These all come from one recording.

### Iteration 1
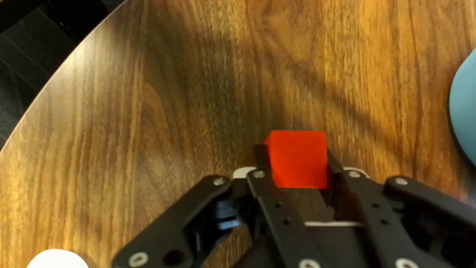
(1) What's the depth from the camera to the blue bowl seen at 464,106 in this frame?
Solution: 8.5 inches from the camera.
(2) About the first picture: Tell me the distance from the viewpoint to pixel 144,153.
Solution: Maybe 7.5 inches.

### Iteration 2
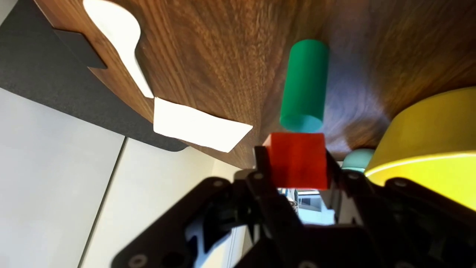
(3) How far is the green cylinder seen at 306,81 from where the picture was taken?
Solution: Roughly 7.0 inches from the viewpoint.
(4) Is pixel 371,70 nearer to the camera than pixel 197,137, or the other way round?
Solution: Pixel 371,70 is closest.
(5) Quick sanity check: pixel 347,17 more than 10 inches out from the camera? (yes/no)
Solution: no
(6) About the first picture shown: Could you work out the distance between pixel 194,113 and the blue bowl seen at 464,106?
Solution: Looks like 8.3 inches.
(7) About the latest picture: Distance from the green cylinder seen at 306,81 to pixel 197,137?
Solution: Roughly 10.4 inches.
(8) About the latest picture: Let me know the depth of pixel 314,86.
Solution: 7.0 inches or so.
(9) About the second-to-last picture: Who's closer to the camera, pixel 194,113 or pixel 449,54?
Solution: It looks like pixel 194,113 is nearer.
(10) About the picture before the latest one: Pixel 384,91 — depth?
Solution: 9.0 inches or so.
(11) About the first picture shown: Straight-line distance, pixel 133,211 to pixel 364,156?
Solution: About 7.0 inches apart.
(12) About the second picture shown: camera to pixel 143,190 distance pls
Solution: That's 58.6 inches.
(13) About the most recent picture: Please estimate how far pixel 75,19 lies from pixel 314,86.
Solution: It comes to 7.7 inches.
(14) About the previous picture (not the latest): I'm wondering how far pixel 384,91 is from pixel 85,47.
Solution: Looks like 9.3 inches.
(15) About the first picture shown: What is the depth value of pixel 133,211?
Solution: I'd say 7.3 inches.
